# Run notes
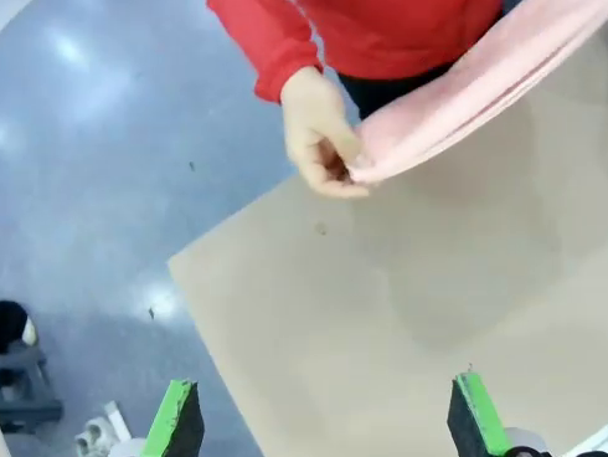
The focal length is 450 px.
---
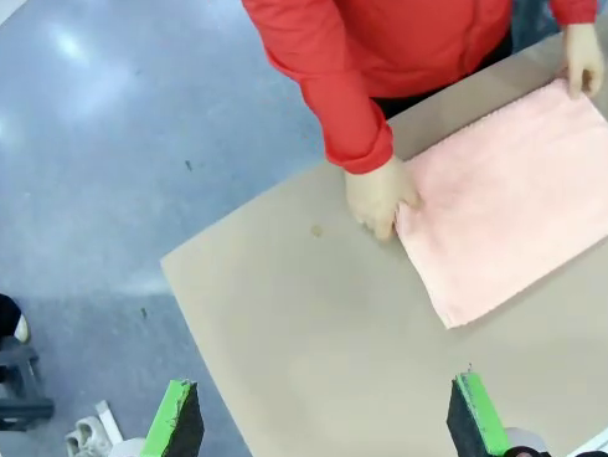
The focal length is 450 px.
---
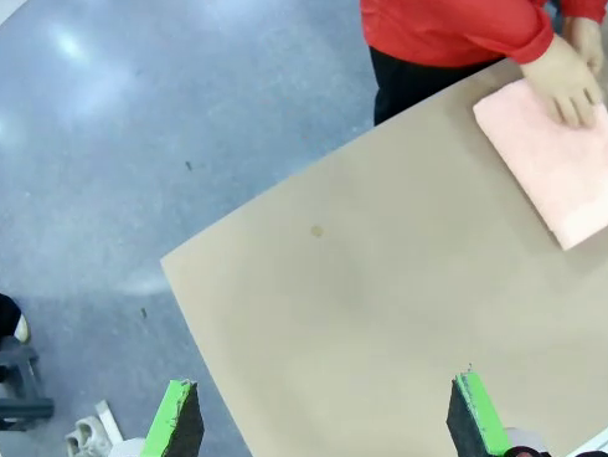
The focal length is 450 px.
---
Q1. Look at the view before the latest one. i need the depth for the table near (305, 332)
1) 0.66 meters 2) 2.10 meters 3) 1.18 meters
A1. 1

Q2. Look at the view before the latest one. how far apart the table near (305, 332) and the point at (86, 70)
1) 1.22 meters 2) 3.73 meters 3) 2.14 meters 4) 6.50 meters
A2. 3

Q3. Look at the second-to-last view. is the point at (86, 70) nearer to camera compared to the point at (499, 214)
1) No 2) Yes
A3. 1

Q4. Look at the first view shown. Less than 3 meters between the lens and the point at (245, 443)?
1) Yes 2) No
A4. 1

